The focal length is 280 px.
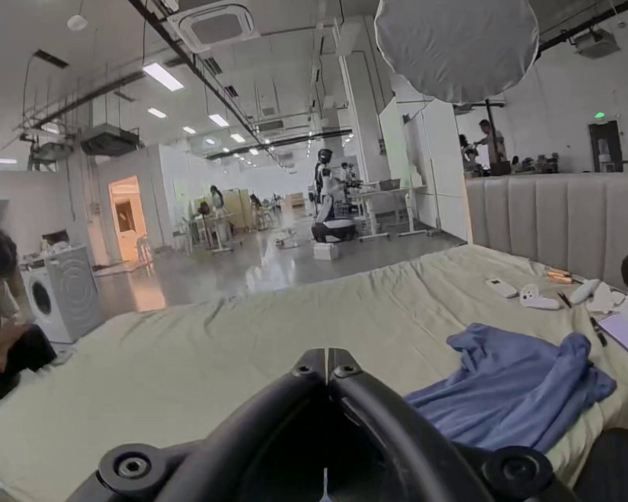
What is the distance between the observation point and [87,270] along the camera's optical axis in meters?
2.229

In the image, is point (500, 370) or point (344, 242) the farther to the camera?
point (344, 242)

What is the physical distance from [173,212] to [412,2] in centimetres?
702.2

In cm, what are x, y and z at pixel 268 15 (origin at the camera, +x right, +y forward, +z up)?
(-108.8, 470.7, 518.5)

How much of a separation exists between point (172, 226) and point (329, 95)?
5466 mm

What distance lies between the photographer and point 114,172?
6.167 metres

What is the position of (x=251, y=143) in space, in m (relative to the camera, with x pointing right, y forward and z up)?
(-1.728, 7.210, 2.919)

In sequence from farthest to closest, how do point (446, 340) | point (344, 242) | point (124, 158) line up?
point (124, 158), point (344, 242), point (446, 340)

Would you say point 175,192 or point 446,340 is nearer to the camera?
point 446,340

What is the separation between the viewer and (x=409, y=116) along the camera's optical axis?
4112 mm

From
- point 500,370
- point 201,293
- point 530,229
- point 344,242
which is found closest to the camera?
point 500,370

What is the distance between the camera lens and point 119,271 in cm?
536.6

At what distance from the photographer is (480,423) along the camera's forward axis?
14.15 inches

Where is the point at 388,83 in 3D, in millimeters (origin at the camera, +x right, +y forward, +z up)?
(1725, 5579, 3867)

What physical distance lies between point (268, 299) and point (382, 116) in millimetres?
4396

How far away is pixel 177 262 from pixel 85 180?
12.428 ft

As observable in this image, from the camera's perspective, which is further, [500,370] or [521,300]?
[521,300]

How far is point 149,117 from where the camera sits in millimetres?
6355

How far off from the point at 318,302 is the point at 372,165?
5.416 metres

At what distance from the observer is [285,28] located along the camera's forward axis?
528.5 cm

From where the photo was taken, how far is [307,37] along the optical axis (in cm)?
568.8

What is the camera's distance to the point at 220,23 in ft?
8.514

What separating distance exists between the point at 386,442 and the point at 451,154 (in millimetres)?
3362
